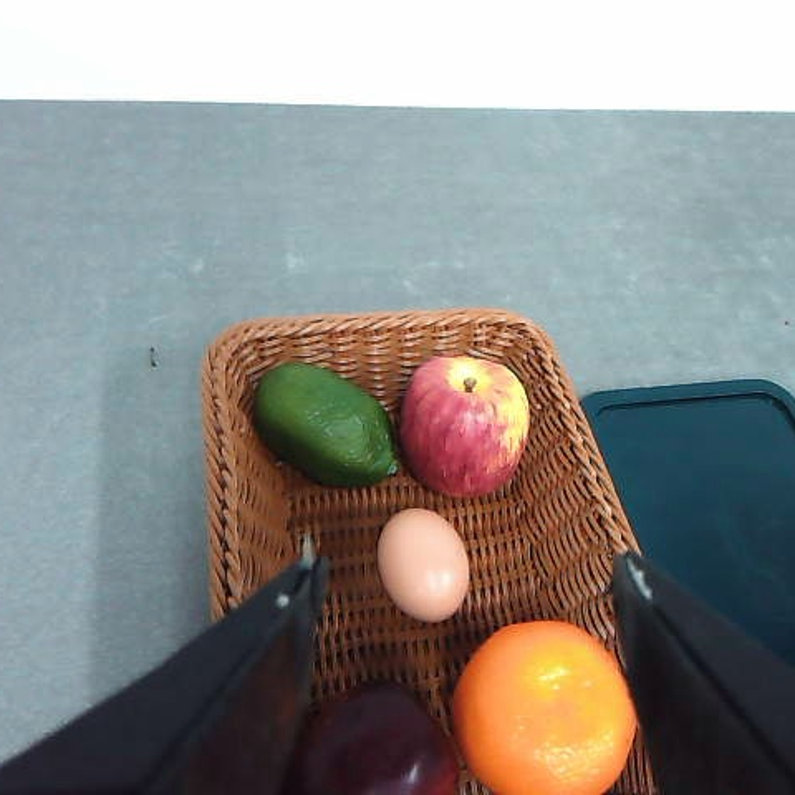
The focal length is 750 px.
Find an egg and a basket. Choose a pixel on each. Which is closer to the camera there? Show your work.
Egg: at (423, 558), depth ≈ 36.0 cm
Basket: at (544, 537), depth ≈ 41.0 cm
Compare the depths: 36.0 < 41.0
Closer to the camera: egg
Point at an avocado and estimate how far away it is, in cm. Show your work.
Pixel: (318, 421)
Opposite edges: (259, 384), (396, 471)
Apparent span = √((396 - 259)² + (471 - 384)²) = 162 px
True span ≈ 8.5 cm
Depth = focal length × true span / apparent span = 750 × 8.5 / 162 = 39.4 cm
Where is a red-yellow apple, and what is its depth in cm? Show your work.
Pixel: (462, 429)
Opposite edges: (449, 494), (476, 359)
Apparent span = √((476 - 449)² + (494 - 359)²) = 138 px
True span ≈ 7.4 cm
Depth = focal length × true span / apparent span = 750 × 7.4 / 138 = 40.2 cm
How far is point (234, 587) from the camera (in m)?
0.320
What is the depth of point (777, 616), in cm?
42.4
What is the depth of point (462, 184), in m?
0.633
